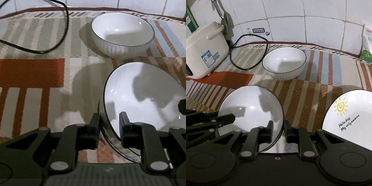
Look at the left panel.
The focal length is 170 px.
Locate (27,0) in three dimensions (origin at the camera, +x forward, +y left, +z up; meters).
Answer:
(0.401, 0.190, 0.255)

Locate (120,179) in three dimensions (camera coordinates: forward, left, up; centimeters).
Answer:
(5.6, -0.9, -3.2)

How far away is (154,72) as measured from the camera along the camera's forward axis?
193mm

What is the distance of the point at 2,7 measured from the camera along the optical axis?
405 mm

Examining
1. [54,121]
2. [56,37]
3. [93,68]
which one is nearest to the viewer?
[54,121]

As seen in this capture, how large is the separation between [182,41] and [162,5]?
0.155 metres

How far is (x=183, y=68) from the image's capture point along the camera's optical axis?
0.312 metres

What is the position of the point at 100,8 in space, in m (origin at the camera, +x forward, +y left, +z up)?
(0.440, -0.019, 0.241)

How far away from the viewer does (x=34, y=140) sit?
0.084m

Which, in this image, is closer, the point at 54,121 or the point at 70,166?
the point at 70,166

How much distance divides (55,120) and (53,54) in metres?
0.145

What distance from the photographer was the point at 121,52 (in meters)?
0.267

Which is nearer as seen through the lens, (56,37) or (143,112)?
(143,112)

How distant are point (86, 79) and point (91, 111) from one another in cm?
6.4

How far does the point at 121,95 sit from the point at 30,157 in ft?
0.463

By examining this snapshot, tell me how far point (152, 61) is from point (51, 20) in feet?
0.878

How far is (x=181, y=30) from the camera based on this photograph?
409 millimetres

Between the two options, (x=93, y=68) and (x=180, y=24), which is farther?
(x=180, y=24)

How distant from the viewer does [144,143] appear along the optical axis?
0.260 ft

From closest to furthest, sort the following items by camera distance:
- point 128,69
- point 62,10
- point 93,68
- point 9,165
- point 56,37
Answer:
point 9,165 → point 128,69 → point 93,68 → point 56,37 → point 62,10

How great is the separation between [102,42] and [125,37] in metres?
0.091

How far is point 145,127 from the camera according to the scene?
9.9 cm

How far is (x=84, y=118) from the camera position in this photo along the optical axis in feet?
0.803
